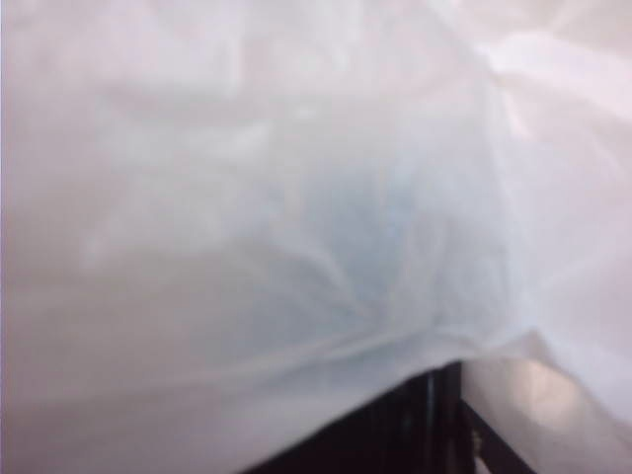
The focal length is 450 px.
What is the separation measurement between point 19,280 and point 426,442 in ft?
0.462

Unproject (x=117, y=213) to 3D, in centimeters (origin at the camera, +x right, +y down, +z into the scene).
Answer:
(-7.3, -0.8, 16.0)

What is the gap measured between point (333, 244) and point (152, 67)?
0.102 m

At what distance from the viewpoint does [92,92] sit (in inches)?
6.93

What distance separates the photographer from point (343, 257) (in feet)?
0.504

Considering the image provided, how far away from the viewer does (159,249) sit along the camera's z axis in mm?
155

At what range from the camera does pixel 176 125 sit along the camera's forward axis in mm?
174

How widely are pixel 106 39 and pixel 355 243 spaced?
132 millimetres

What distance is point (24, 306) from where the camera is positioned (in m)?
0.148

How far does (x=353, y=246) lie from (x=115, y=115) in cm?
10.5

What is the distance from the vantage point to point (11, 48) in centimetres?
17.9

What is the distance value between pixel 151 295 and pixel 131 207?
0.113 feet

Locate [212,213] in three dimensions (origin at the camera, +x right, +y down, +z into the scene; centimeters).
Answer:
(-3.9, -0.8, 16.1)

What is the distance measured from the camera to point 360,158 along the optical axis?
0.540 ft

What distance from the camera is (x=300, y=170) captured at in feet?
0.546

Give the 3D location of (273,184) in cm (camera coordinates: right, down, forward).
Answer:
(-1.8, -1.9, 16.5)

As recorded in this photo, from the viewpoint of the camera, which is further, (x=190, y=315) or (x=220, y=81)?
(x=220, y=81)

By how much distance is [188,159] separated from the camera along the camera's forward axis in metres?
0.169

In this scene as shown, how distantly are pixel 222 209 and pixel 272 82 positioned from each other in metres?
0.058
